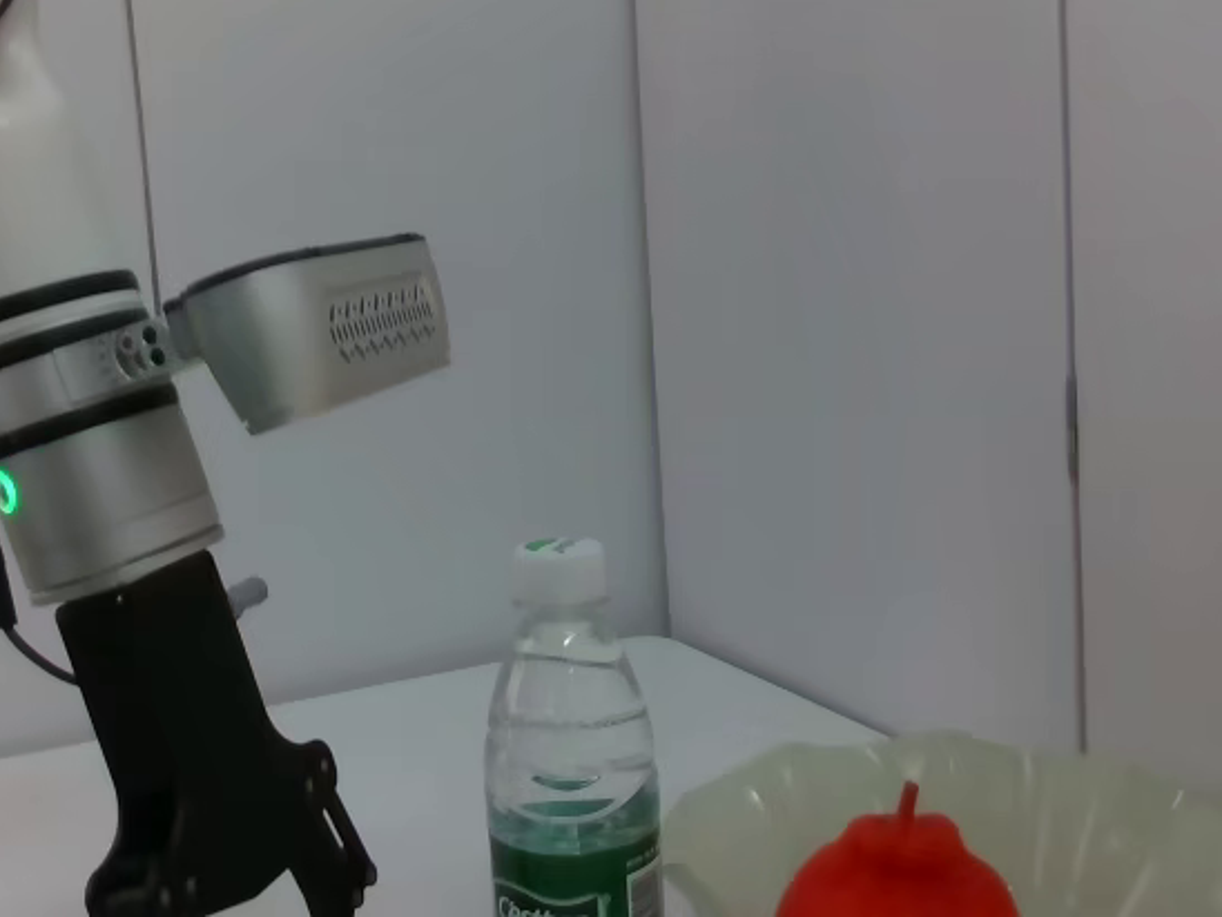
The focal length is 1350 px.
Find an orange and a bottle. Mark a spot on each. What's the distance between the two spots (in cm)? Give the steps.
Orange: at (904, 875), depth ≈ 45.8 cm
Bottle: at (569, 761), depth ≈ 44.7 cm
Offset in the image plane ≈ 12.0 cm
Depth offset = 45.8 − 44.7 = 1.1 cm
Distance = √(offset in the image plane² + depth offset²) = √(12.0² + 1.1²) = 12.1 cm
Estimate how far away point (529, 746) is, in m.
0.451
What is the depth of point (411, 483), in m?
0.918
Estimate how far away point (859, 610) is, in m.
0.776
